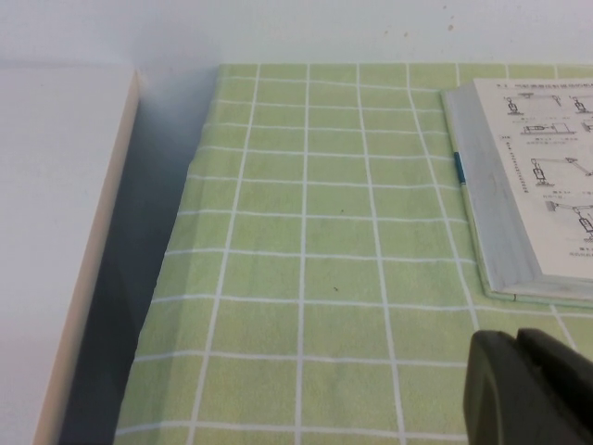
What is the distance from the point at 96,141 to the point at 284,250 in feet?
0.699

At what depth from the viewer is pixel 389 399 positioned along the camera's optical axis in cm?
29.0

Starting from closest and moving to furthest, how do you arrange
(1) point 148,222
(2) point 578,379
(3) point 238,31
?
(2) point 578,379, (3) point 238,31, (1) point 148,222

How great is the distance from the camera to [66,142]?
47.7 cm

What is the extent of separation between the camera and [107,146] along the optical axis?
47.5 cm

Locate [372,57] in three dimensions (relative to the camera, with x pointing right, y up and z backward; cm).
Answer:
(8.2, 17.9, -58.2)

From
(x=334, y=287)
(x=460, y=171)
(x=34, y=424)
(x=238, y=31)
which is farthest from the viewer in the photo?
(x=238, y=31)

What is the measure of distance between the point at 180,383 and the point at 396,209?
0.201 m

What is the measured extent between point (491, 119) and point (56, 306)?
1.219ft

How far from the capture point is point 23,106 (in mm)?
522

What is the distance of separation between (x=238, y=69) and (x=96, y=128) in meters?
0.158

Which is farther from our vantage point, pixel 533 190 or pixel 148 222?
pixel 148 222

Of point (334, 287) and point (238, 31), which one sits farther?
point (238, 31)

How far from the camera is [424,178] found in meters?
0.439

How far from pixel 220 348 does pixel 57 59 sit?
40.3 cm

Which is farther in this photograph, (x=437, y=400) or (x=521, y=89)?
(x=521, y=89)

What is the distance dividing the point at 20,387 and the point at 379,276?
213 mm

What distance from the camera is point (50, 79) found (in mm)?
564

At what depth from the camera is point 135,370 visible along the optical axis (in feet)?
0.997

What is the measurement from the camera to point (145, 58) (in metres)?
0.573

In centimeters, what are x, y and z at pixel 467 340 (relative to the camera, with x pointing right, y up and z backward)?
(9.8, -6.2, -31.8)

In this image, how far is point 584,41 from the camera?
0.576 metres

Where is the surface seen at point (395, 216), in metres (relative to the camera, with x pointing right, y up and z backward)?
(0.073, 0.010, -0.404)
